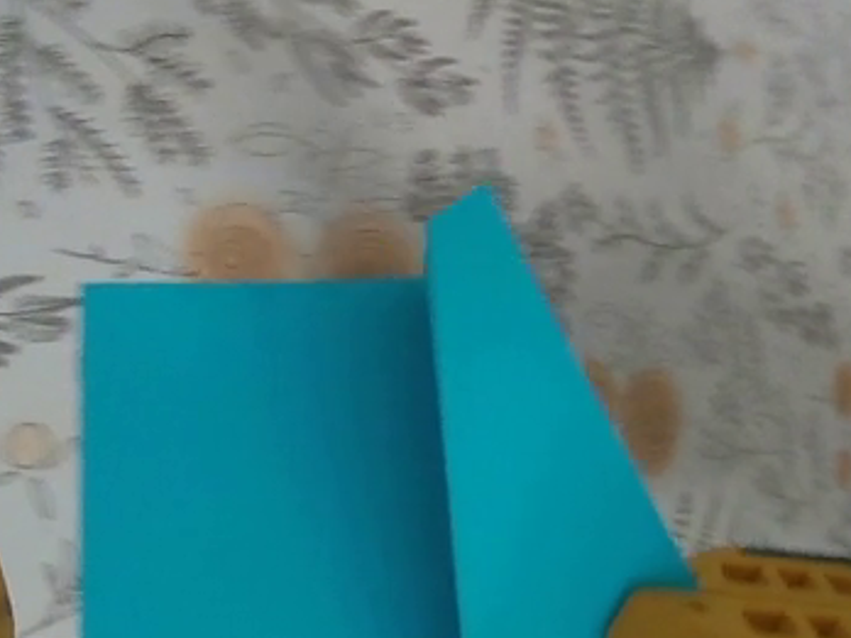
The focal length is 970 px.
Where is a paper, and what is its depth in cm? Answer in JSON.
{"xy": [370, 519], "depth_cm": 23.0}
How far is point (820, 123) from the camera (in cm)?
47.6
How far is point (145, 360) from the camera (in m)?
0.215
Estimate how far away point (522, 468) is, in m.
0.194
